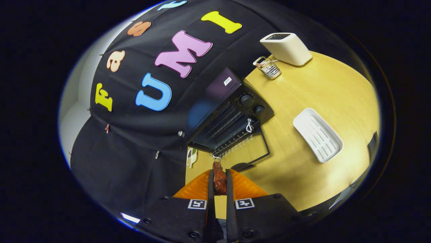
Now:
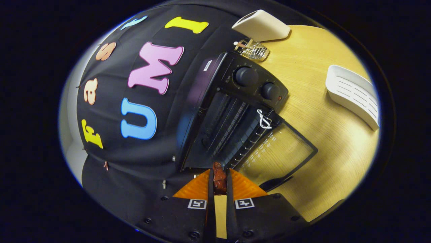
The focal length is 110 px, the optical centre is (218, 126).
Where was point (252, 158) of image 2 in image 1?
[236, 147]
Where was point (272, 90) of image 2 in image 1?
[260, 111]
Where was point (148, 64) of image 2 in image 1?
[177, 50]
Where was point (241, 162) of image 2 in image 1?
[229, 147]
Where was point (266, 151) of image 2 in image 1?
[245, 144]
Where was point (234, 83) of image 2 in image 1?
[238, 102]
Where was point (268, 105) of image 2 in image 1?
[256, 118]
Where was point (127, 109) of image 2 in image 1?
[147, 82]
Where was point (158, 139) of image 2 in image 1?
[167, 112]
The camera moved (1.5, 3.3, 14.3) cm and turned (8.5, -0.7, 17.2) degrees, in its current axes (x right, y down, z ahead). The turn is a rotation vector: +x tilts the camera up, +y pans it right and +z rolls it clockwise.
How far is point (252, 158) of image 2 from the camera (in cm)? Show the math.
Match in image 1: (236, 147)
Lens distortion: too large to triangulate
Depth by eye ≈ 28.9 cm
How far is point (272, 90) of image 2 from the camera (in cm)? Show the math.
Match in image 1: (260, 111)
Lens distortion: too large to triangulate
Depth by eye ≈ 17.1 cm
